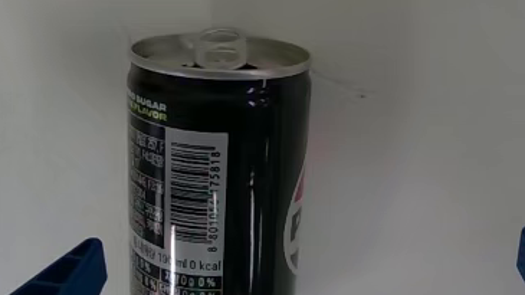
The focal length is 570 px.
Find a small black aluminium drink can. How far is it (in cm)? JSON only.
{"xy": [217, 147], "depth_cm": 14.0}
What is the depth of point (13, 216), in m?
0.214
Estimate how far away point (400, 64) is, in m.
0.181
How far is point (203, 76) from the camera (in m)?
0.137
